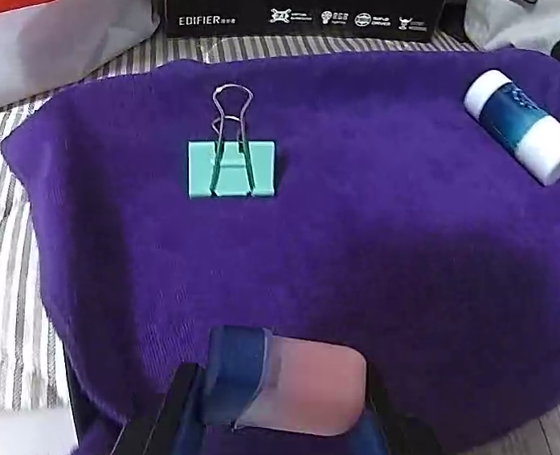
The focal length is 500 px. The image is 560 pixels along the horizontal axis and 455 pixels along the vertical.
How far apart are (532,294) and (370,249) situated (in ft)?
0.290

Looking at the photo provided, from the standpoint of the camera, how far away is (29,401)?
0.174 m

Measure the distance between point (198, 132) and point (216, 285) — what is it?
0.297ft

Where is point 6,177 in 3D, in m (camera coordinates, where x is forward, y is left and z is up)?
(0.243, 0.151, 0.029)

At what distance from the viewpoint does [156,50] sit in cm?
32.1

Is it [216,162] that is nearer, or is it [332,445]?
[332,445]

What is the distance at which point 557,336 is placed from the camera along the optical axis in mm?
212

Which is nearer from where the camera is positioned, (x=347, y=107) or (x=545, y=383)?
(x=545, y=383)

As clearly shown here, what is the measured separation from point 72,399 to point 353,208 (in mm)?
160

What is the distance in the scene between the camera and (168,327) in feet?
0.644

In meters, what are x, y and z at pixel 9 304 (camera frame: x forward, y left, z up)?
(0.199, 0.124, -0.034)

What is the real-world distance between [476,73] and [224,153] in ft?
0.601

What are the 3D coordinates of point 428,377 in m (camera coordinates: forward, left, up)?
(0.195, -0.063, -0.063)

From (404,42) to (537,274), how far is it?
0.728 ft

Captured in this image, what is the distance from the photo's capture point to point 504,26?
1.119 feet

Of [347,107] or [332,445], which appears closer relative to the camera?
[332,445]

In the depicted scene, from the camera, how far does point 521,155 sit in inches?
10.70

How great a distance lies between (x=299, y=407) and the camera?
0.320 feet

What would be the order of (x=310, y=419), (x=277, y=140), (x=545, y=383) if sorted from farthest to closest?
(x=277, y=140) > (x=545, y=383) > (x=310, y=419)

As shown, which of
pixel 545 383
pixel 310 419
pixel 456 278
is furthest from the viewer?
pixel 456 278

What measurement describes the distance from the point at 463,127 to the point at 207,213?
0.176 m

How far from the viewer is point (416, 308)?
21.5cm

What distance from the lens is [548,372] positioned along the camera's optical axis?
19.9 cm
